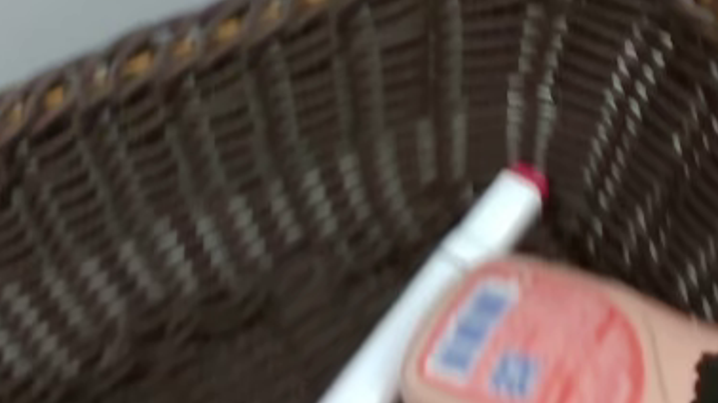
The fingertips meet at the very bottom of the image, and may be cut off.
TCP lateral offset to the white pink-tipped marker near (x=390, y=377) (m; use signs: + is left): -0.024
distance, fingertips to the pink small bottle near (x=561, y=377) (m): 0.152
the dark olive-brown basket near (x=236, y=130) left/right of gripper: left
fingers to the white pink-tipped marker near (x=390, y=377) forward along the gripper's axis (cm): 14.1
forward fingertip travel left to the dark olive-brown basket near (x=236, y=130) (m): 0.168
